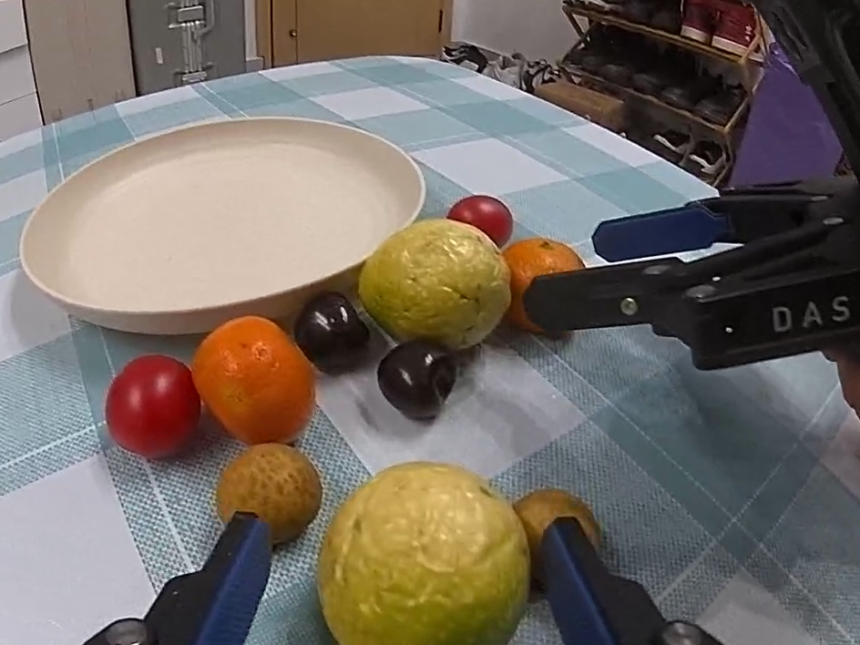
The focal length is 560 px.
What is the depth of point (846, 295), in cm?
10.3
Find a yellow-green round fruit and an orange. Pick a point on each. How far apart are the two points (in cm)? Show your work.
Yellow-green round fruit: at (436, 282), depth ≈ 17.8 cm
Orange: at (254, 381), depth ≈ 14.7 cm
Offset across the image ≈ 5.9 cm
Depth offset = 17.8 - 14.7 = 3.1 cm
Straight-line distance = √(offset across the image² + depth offset²) = √(5.9² + 3.1²) = 6.7 cm
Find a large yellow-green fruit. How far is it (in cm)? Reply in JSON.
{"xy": [421, 557], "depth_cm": 10.2}
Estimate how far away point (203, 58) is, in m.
1.371
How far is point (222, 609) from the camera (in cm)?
8.5
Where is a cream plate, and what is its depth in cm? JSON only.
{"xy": [193, 229], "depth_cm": 25.8}
